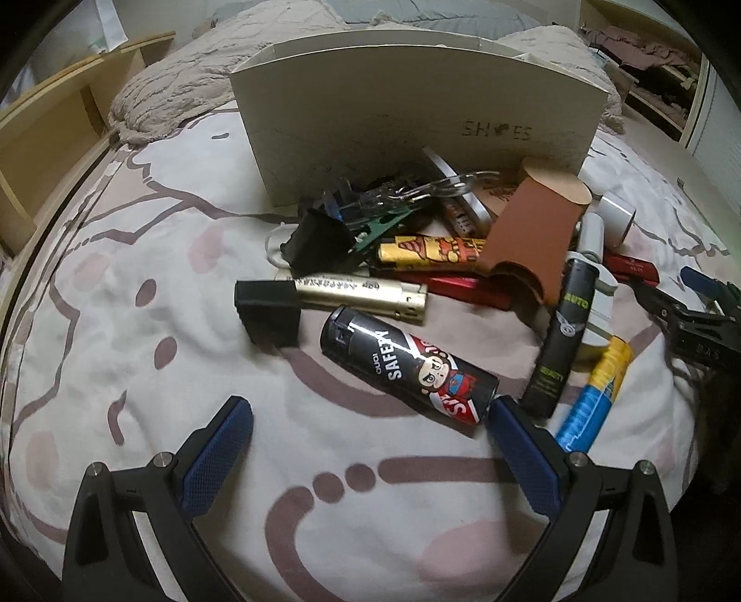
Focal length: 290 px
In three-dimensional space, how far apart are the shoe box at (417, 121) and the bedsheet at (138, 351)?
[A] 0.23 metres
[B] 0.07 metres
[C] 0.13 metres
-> A
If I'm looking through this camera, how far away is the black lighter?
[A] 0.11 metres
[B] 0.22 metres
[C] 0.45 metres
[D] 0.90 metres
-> A
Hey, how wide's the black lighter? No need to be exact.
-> 0.03 metres
